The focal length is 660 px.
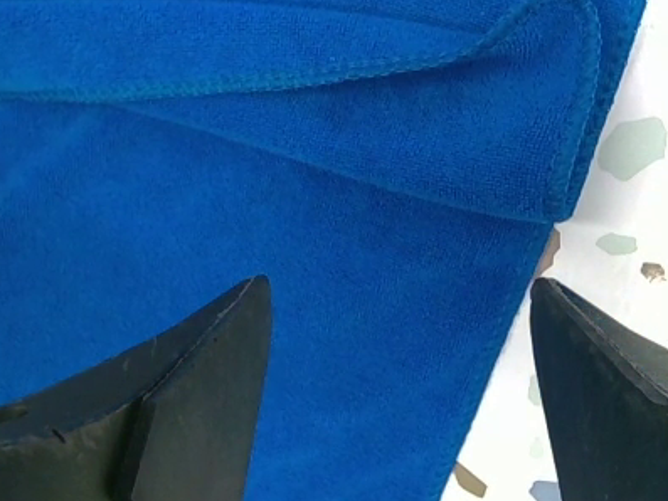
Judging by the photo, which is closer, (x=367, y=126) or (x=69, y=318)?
(x=367, y=126)

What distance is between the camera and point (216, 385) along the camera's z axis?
0.358 feet

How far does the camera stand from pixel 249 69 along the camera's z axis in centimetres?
20.6

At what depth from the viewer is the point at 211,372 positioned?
0.11m

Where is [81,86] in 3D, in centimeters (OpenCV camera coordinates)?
(-8.4, -5.5, 22.9)

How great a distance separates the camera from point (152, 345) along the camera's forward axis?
0.10 metres

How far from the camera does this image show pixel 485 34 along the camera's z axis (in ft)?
0.58

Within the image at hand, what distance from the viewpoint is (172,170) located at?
0.23 m

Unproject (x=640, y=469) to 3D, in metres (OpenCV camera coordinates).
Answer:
(0.038, 0.027, 0.080)

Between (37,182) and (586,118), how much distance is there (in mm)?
196

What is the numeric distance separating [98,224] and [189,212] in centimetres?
3.9

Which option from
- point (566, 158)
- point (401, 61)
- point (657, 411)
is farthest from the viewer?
point (401, 61)

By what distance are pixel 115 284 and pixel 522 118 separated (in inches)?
6.35

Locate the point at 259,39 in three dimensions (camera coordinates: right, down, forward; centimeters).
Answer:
(-2.2, -6.5, 20.3)

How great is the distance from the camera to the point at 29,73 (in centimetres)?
23.8

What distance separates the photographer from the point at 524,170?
0.598 ft

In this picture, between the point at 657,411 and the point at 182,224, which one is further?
the point at 182,224

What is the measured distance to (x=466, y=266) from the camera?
207 millimetres

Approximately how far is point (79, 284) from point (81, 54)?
87mm

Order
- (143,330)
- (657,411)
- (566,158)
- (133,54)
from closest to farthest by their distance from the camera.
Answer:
(657,411) < (566,158) < (133,54) < (143,330)

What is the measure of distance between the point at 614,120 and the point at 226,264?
0.449ft

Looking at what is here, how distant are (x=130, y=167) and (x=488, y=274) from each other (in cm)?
12.9
